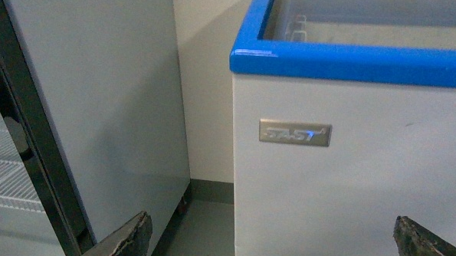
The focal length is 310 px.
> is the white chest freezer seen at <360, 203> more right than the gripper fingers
yes
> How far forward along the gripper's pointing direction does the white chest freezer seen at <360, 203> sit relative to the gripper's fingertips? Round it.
That'd be 20 centimeters.
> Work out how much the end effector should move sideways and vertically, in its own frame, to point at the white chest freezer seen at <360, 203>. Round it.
You'd move 12 centimeters to the right and 15 centimeters down.
